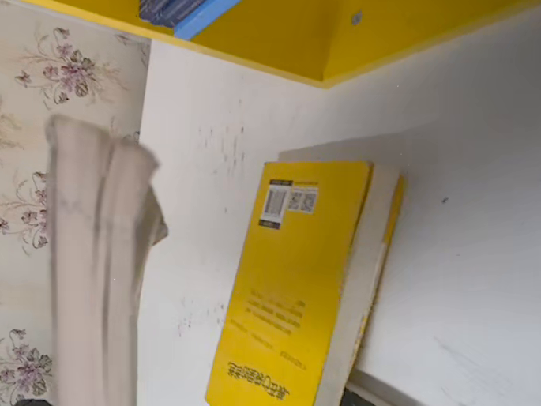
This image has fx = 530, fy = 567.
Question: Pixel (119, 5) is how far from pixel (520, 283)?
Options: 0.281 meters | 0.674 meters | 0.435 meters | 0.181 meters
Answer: 0.281 meters

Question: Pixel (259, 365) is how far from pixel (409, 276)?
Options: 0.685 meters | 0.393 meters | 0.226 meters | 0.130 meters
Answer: 0.130 meters

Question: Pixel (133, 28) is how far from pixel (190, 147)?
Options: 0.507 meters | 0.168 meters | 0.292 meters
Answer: 0.292 meters

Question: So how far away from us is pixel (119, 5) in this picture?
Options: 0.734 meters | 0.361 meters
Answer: 0.361 meters

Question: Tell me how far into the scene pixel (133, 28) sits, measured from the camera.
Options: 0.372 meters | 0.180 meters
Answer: 0.372 meters

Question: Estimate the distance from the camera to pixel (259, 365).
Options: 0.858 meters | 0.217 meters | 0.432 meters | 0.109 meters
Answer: 0.432 meters

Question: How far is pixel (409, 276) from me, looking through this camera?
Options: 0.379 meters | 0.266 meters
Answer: 0.379 meters

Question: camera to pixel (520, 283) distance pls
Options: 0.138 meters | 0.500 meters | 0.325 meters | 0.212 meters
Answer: 0.325 meters

